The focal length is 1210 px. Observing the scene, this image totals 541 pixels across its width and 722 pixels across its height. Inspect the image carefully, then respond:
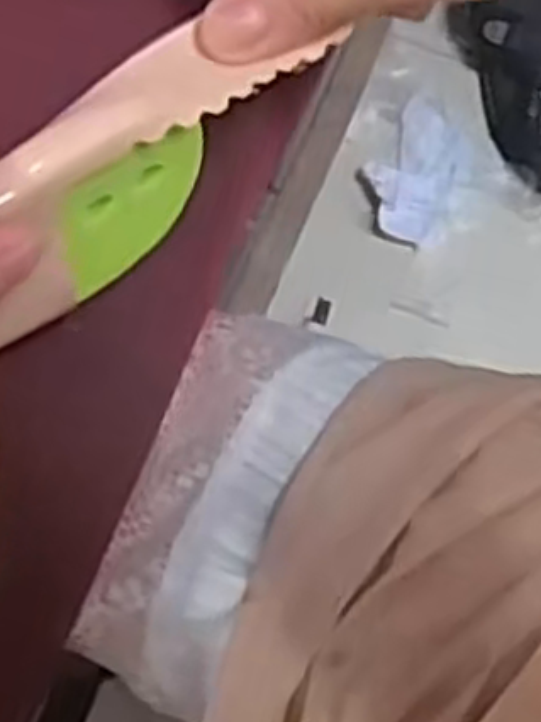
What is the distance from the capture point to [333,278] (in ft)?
3.48

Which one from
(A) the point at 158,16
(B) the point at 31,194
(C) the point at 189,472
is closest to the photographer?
(B) the point at 31,194

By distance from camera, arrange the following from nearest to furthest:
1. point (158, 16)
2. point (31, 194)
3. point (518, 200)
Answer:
point (31, 194), point (158, 16), point (518, 200)

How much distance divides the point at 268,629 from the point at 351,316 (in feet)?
2.29

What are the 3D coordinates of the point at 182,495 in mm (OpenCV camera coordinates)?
(-28, 42, 394)

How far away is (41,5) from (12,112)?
1.39 inches

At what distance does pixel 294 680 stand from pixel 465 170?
773 millimetres

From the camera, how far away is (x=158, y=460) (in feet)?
1.31

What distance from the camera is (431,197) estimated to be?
1078mm

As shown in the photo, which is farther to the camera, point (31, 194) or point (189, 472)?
point (189, 472)

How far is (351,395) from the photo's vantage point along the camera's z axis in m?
0.41

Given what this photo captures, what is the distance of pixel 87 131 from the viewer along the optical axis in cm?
29.4

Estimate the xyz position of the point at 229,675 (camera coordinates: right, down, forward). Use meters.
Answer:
(-0.013, 0.094, 0.387)

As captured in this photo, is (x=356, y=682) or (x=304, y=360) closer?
(x=356, y=682)

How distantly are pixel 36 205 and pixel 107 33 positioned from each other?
0.299ft

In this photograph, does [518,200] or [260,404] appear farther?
[518,200]

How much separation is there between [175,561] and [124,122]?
15.2 cm

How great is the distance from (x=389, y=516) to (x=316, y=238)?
2.315 feet

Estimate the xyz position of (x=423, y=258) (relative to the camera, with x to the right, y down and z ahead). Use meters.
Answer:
(0.132, -0.090, 1.070)

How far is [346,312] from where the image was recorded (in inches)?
41.59

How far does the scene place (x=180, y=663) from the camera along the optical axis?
41.1 cm

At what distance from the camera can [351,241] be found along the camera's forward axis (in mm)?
1069

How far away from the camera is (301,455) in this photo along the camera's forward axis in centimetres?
39.6
